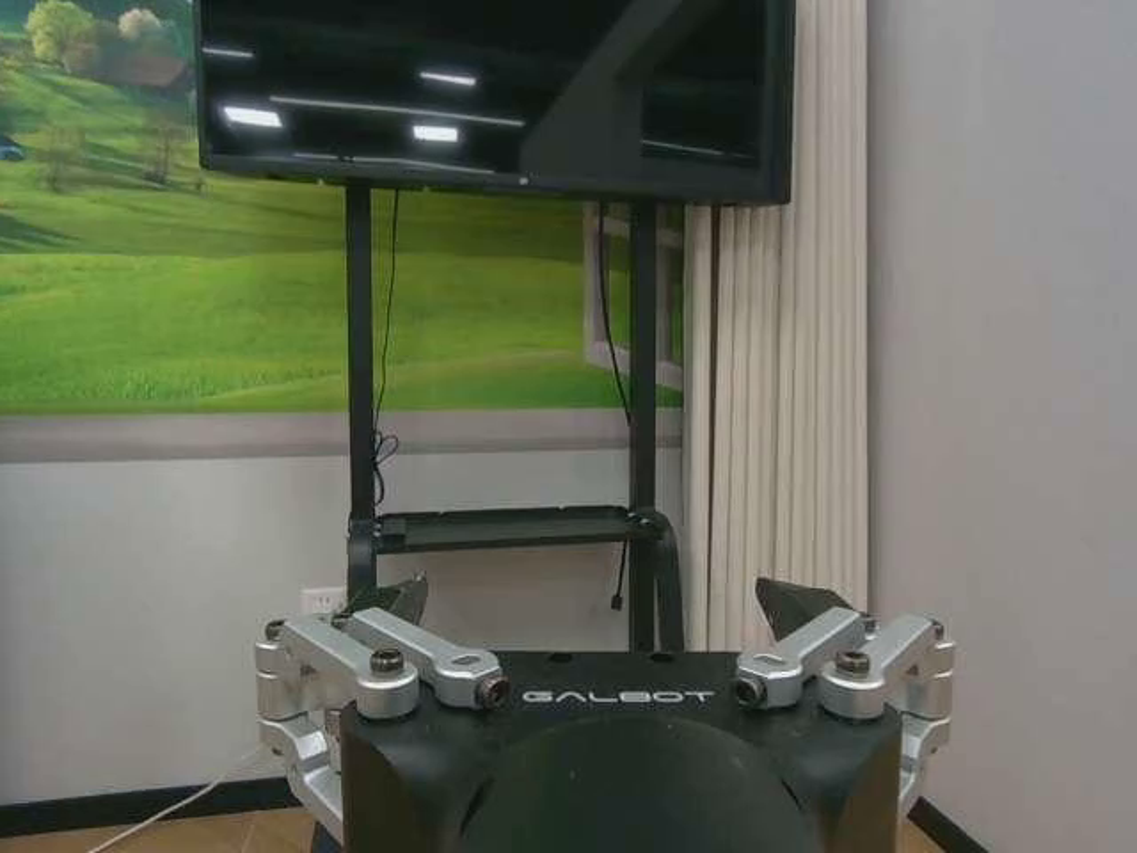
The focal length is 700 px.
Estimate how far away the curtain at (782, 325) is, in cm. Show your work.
Actual size: about 36.9 cm
Edge pixels: (686, 325), (867, 325)
Size in the image = 867 - 686 = 181 px
Distance = focal length * actual size / size in the image = 700 * 36.9 / 181 = 142.7 cm
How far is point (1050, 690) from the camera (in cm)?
104.2
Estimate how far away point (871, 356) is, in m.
1.411
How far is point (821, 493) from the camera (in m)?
1.371
